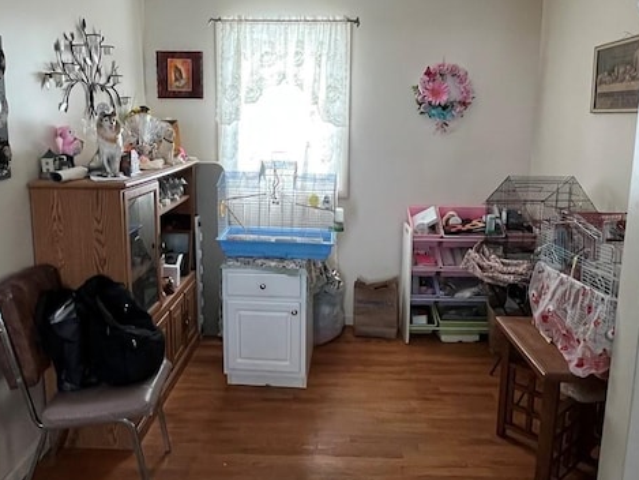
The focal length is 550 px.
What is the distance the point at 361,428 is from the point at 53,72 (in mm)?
2265

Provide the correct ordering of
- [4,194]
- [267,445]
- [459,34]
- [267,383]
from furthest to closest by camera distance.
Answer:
1. [459,34]
2. [267,383]
3. [267,445]
4. [4,194]

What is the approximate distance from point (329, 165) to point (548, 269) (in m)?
1.86

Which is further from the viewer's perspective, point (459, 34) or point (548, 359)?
point (459, 34)

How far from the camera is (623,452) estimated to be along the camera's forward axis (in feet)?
6.32

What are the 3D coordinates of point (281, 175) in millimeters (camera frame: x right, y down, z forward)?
(-262, -442, 3740)

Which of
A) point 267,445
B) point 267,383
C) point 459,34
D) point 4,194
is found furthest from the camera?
point 459,34

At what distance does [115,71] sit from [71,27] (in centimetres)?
59

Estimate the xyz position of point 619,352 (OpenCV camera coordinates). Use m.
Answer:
(1.02, 0.38, 1.95)

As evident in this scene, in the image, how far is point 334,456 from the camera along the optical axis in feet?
8.45

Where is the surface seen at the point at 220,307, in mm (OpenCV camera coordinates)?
(-703, 472, 3893)

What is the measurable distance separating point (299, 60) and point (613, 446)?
2.87 m

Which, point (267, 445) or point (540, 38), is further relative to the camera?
point (540, 38)

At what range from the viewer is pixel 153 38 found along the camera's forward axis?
12.4 feet

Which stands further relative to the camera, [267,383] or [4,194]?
[267,383]

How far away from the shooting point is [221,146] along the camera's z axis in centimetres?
389

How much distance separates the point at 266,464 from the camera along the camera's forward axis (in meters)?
2.50

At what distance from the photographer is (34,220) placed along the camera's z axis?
239 cm

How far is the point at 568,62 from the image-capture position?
3.41 meters

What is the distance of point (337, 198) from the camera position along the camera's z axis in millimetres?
3922

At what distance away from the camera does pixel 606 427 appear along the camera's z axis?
2.05m

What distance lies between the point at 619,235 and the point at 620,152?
54 cm

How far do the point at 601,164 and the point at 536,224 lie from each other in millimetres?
589
